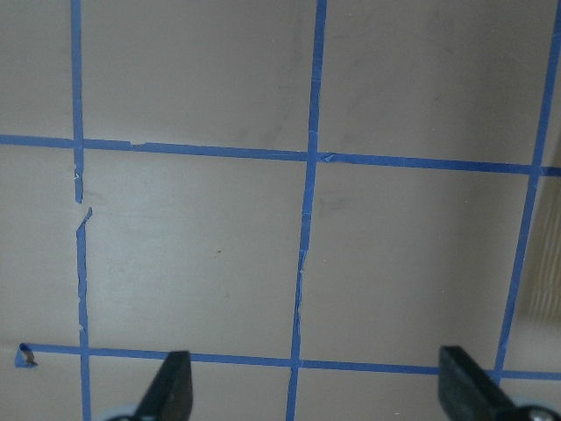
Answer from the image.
[request] How far away does point (485, 75) sit from the point where this was shot?
[reply] It's roughly 0.411 metres from the lens.
[request] For this image, determine the depth of point (255, 276).
[reply] Looks like 0.454 metres.
[request] Estimate the distance between the camera and point (111, 53).
[reply] I'd say 0.407 metres.
[request] Tell me how far into the scene point (152, 347) sits, measured from the camera.
[reply] Close to 0.472 metres.
